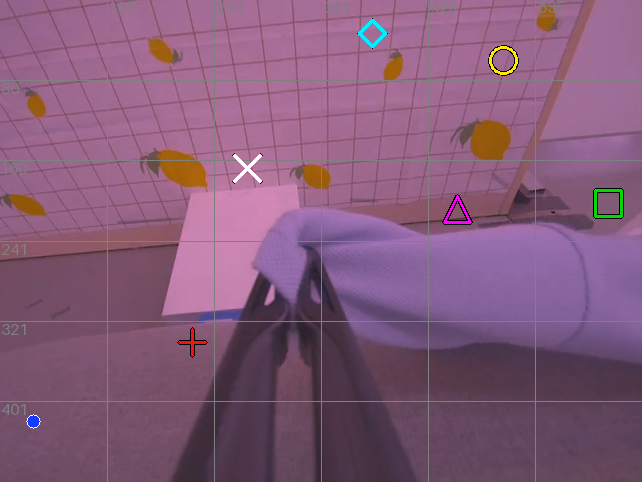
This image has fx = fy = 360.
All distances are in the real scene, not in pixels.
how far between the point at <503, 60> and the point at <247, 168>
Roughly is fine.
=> 478 mm.
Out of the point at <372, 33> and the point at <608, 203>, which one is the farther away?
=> The point at <608, 203>.
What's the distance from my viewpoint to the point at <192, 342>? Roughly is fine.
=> 253 mm.
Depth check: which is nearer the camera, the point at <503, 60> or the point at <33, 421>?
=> The point at <33, 421>.
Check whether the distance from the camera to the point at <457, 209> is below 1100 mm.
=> Yes.
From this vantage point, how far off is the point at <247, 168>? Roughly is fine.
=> 684 mm.
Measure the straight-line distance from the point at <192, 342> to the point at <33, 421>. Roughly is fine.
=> 110 mm.
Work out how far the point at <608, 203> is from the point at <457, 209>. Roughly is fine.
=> 388 mm.
